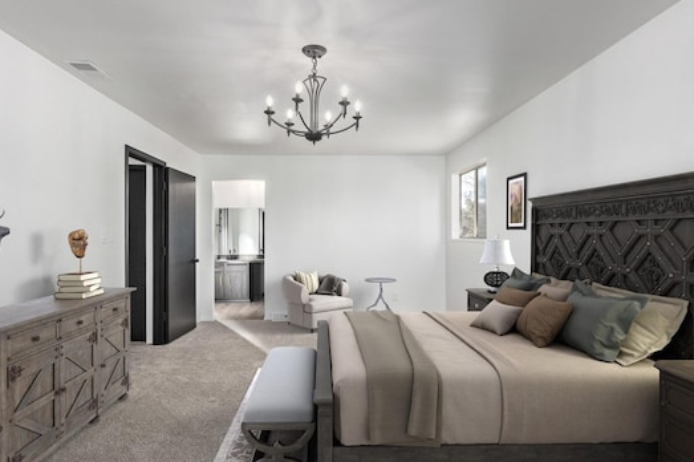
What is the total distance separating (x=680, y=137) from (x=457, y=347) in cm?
176

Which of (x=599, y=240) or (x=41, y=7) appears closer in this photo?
(x=41, y=7)

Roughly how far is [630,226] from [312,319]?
4.10 metres

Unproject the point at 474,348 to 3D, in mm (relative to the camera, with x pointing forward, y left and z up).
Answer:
(2789, -793, -733)

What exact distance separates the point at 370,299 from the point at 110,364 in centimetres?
439

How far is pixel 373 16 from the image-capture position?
2.57 m

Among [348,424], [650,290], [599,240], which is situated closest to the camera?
[348,424]

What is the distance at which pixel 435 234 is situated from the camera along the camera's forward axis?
23.6 feet

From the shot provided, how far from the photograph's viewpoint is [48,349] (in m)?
2.57

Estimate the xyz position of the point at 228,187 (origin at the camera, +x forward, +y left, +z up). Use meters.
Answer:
(7.83, 2.10, 0.77)

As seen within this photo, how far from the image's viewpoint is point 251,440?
2.35 m

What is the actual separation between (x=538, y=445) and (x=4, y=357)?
2.76m

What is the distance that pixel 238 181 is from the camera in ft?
23.5

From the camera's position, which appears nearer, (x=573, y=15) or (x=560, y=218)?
(x=573, y=15)

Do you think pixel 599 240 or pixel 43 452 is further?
pixel 599 240

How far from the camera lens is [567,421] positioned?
2286mm

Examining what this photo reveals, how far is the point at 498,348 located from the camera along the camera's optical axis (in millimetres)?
2758

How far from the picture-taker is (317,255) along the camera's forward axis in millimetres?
7135

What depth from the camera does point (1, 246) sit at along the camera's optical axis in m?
2.75

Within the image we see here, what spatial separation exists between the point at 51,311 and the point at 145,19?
1820 millimetres

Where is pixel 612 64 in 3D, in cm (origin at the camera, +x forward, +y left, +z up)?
(309, -182, 114)

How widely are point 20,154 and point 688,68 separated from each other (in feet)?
13.4

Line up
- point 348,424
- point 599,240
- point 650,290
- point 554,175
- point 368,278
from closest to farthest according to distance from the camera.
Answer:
1. point 348,424
2. point 650,290
3. point 599,240
4. point 554,175
5. point 368,278
